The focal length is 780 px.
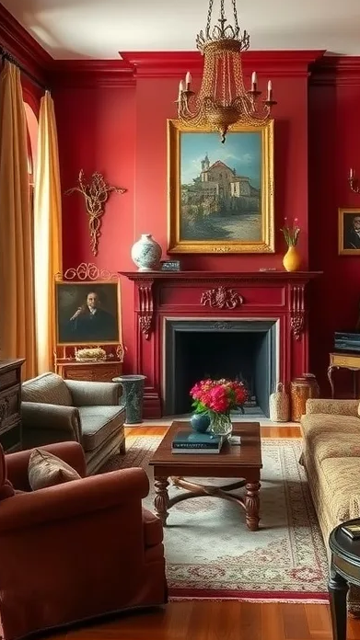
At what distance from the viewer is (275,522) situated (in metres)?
4.97

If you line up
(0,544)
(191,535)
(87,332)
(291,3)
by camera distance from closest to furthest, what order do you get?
(0,544), (191,535), (291,3), (87,332)

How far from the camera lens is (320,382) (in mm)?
8558

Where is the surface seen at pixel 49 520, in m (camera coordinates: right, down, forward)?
(-0.57, 0.87, 3.42)

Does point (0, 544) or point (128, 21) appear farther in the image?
point (128, 21)

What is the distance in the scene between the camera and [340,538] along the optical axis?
3.09 m

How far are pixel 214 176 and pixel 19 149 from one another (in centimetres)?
220

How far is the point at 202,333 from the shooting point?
28.4 ft

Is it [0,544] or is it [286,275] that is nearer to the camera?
[0,544]

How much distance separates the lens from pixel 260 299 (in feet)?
27.0

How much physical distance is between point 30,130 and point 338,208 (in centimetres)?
347

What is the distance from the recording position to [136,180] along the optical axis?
8383mm

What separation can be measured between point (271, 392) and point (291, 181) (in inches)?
89.3

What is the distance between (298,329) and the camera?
819cm

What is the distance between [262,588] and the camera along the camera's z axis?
3.98 meters

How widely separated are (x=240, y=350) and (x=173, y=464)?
415cm

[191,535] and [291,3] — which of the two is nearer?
[191,535]

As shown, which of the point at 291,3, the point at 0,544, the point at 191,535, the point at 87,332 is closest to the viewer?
the point at 0,544

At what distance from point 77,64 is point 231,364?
3734 millimetres

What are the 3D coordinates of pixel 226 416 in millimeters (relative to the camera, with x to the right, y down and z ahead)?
(313, 639, 5165)

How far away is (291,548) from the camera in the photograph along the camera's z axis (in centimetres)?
453

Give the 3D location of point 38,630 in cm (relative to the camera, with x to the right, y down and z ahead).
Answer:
(-63, 137, 348)

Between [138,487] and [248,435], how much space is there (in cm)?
195
